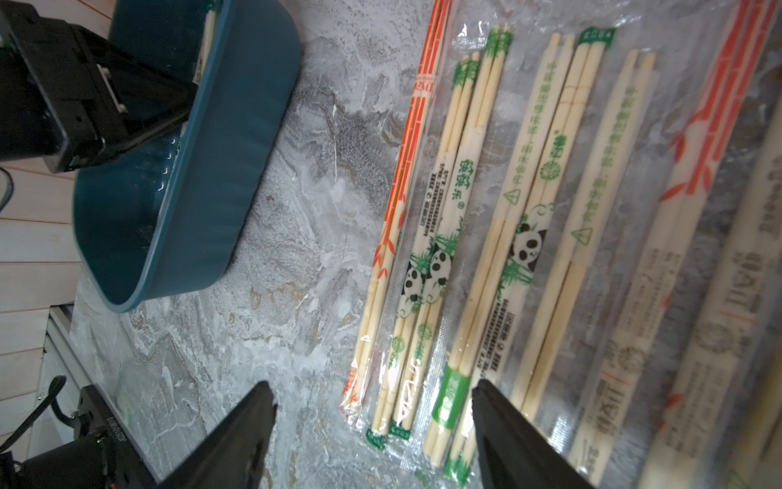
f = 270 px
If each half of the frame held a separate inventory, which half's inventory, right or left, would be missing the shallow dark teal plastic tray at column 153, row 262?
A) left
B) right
B) right
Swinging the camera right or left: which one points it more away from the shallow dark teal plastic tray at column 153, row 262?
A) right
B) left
A) right
